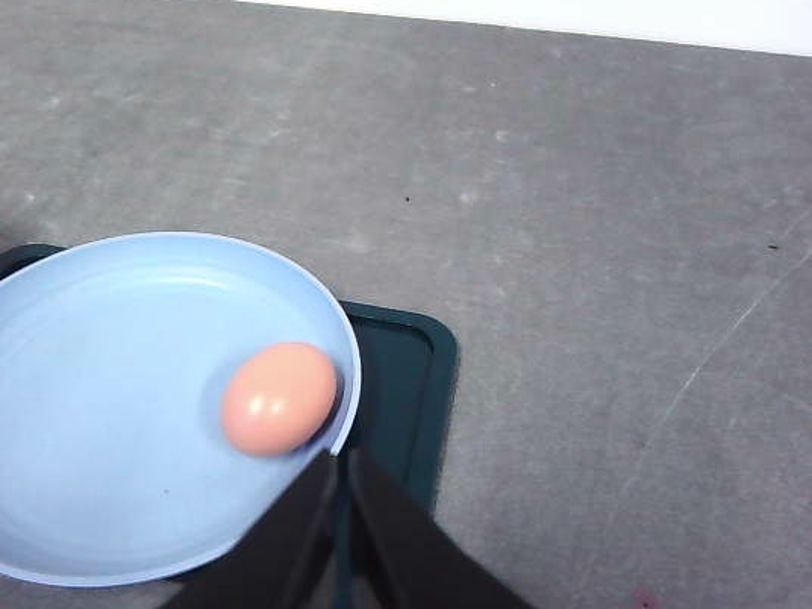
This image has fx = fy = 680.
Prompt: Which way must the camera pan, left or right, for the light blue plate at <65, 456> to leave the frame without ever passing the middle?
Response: right

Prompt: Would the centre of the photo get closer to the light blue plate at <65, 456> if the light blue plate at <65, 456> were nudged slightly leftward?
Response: no

